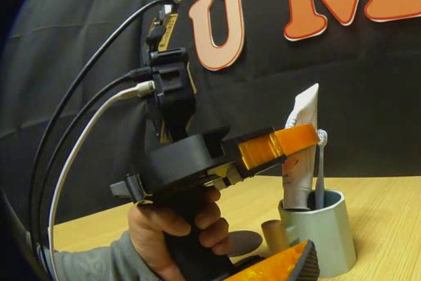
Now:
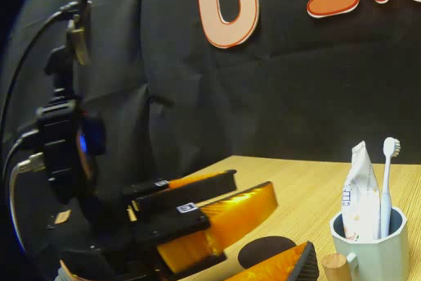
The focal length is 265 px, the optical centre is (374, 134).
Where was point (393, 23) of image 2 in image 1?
[358, 42]
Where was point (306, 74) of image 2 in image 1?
[284, 93]
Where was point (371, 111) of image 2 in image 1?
[344, 126]
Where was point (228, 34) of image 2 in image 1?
[218, 57]
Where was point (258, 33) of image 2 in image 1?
[244, 56]
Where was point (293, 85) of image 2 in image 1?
[273, 103]
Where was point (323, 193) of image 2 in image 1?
hidden
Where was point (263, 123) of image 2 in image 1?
hidden
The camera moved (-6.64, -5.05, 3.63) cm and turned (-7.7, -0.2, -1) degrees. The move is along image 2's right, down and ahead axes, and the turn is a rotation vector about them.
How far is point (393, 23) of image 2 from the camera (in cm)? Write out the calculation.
Same point in image 1: (358, 42)
Lens distortion: too large to triangulate
Depth by eye ≈ 46.2 cm
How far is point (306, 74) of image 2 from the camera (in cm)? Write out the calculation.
Same point in image 1: (284, 93)
Lens distortion: too large to triangulate
Depth by eye ≈ 57.5 cm
